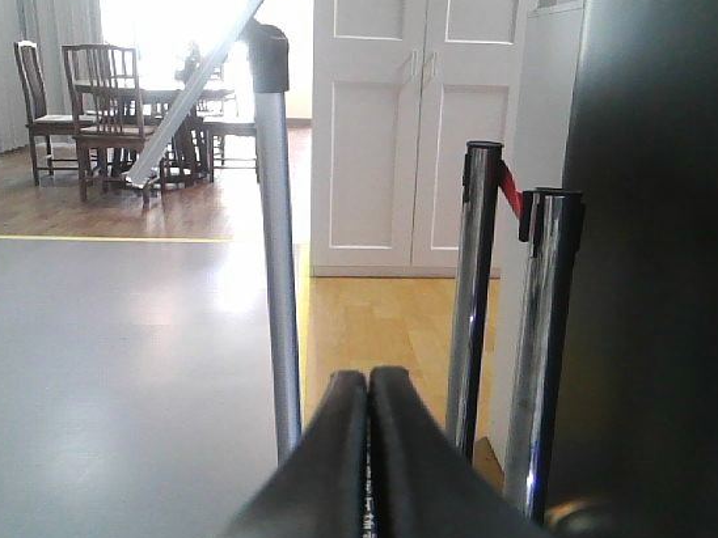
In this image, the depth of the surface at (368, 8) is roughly 8 ft.
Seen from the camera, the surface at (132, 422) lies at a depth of 6 ft.
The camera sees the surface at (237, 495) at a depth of 5 ft.
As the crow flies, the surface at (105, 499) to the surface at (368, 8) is 6 ft.
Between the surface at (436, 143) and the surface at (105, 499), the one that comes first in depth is the surface at (105, 499).
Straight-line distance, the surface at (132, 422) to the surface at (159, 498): 1 ft.
